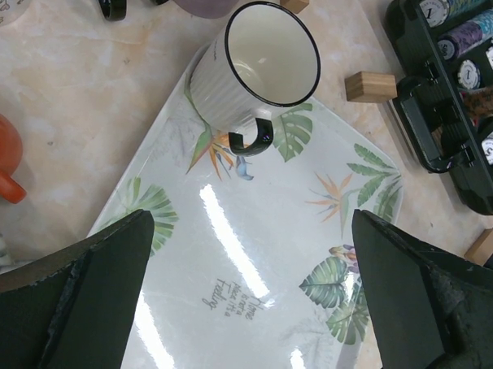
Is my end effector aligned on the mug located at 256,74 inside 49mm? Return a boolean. false
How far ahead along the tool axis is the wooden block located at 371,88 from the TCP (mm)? 276mm
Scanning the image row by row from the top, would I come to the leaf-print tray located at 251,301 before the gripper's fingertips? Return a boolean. false
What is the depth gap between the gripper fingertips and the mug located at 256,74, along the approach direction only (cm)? 23.6cm
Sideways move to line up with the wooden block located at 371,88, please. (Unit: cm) right: 14.6cm
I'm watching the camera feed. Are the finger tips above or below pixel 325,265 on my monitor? above
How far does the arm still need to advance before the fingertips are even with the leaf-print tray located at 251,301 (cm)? 4.5cm
